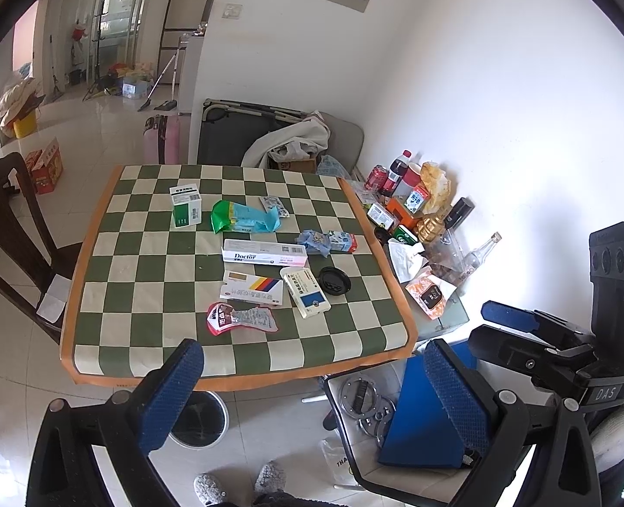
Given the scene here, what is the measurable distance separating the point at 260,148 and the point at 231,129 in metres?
0.213

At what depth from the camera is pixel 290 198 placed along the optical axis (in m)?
0.894

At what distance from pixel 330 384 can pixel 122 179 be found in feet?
3.266

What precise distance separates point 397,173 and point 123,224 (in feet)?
3.283

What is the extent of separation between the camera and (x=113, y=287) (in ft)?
1.618

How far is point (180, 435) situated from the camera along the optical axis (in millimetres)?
720

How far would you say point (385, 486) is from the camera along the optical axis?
0.530 meters

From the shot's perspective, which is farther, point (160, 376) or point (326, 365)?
point (326, 365)

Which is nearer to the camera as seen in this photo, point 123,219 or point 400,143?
point 123,219

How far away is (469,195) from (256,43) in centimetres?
126.6

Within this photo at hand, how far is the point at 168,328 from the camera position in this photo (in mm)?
491

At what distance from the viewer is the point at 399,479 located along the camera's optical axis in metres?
0.546

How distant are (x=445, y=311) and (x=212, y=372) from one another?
2.384 ft

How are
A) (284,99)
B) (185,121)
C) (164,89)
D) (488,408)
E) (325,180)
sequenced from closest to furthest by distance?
(488,408), (325,180), (284,99), (185,121), (164,89)

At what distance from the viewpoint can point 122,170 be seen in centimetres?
72.6

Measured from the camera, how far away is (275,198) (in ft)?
2.838

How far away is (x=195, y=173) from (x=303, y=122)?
77.9 cm

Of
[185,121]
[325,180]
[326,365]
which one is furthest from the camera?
[185,121]

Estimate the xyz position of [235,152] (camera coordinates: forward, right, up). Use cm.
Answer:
(145.9, -45.5, 60.6)

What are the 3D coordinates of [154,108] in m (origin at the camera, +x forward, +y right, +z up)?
(2.448, -1.900, 1.768)

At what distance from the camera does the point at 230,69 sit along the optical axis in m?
1.151

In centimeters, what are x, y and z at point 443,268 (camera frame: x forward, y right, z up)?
(78.8, 42.6, -4.7)

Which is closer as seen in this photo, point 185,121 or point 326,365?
point 326,365
